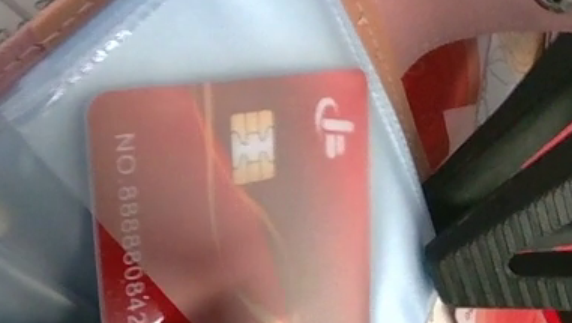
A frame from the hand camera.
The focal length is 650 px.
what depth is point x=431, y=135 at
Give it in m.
0.165 meters
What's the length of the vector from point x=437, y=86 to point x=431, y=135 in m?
0.012 meters
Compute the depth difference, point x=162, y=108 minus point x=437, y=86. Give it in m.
-0.072 meters
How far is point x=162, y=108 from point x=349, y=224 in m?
0.045 meters
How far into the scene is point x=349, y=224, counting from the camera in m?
0.121 meters
